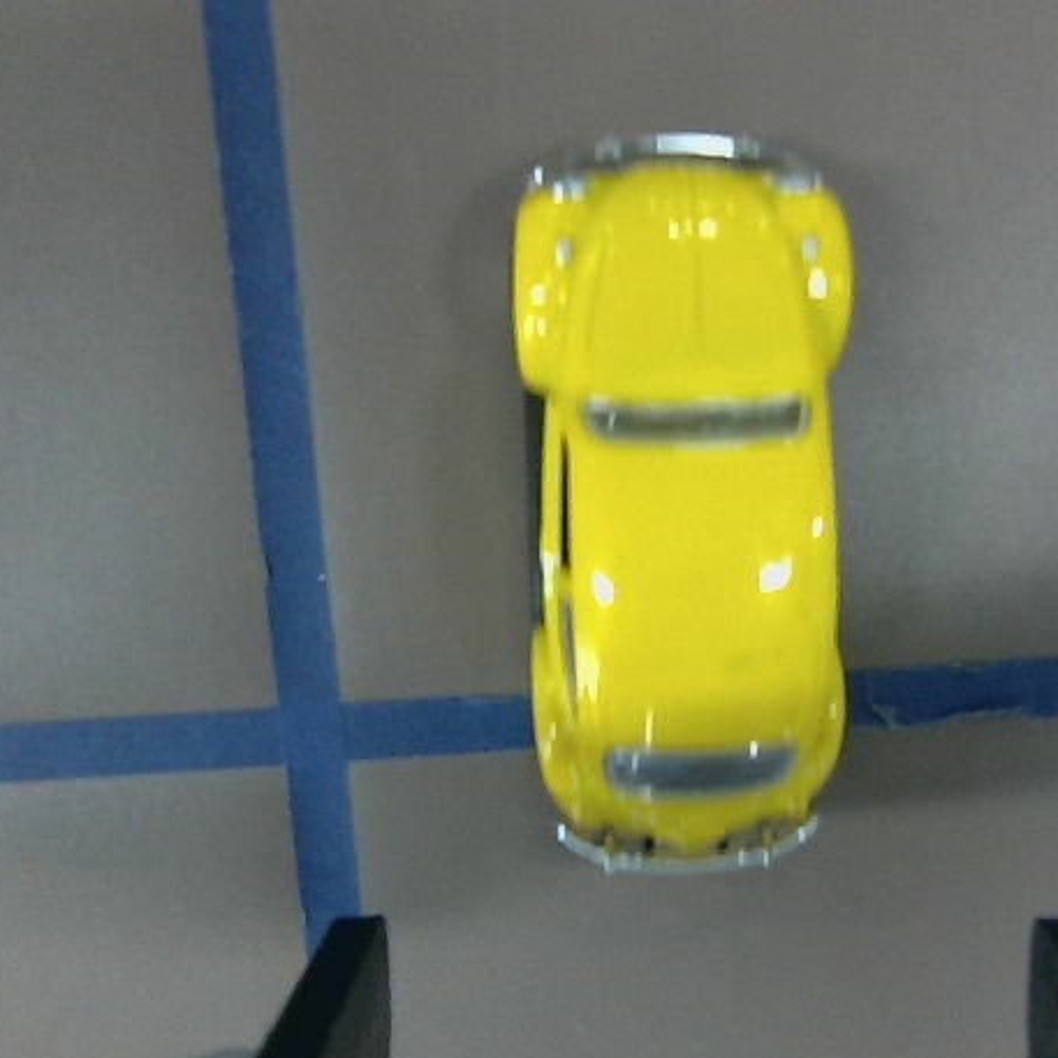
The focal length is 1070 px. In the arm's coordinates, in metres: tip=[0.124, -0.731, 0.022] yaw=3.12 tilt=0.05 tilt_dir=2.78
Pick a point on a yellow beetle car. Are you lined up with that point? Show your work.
Yellow beetle car: at (684, 260)
Where the gripper would land: (688, 881)
Error right in the image ≈ -0.004 m
Error up in the image ≈ 0.097 m
Image right, in the arm's axes = (cos(yaw), sin(yaw)) = (cos(3.12), sin(3.12)) = (-1.000, 0.022)
Image up, in the arm's axes = (-sin(yaw), cos(yaw)) = (-0.022, -1.000)
Move = error right * image right + error up * image up = -0.004 * (-1.000, 0.022) + 0.097 * (-0.022, -1.000) = (0.002, -0.097) m
Target = tip + move = (0.124, -0.731) + (0.002, -0.097) = (0.126, -0.828) m
Length of the move = sqrt(0.002^2 + (-0.097)^2) = 0.097 m
Lined up (within 0.02 m)? 0.097 >= 0.02, so no
